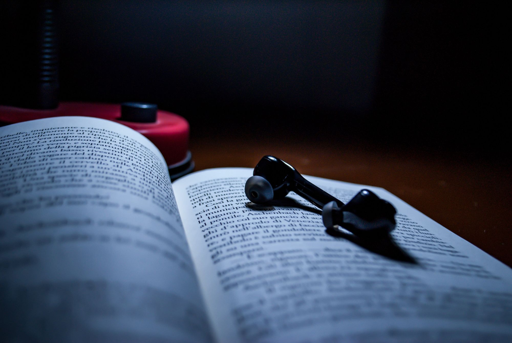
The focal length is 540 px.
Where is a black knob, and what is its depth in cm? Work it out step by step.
Pixel: (138, 112)
Opposite edges: (120, 111), (156, 113)
Size in the image = √((156 - 120)² + (113 - 111)²) = 36 px
Actual size ≈ 2.1 cm
Depth = focal length × actual size / size in the image = 540 × 2.1 / 36 = 31.5 cm
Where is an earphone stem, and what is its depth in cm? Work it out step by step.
Pixel: (313, 192)
Opposite edges: (294, 182), (340, 207)
Size in the image = √((340 - 294)² + (207 - 182)²) = 52 px
Actual size ≈ 2.5 cm
Depth = focal length × actual size / size in the image = 540 × 2.5 / 52 = 26.0 cm
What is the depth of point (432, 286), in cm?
19.5
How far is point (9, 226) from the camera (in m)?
0.182
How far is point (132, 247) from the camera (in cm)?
18.3
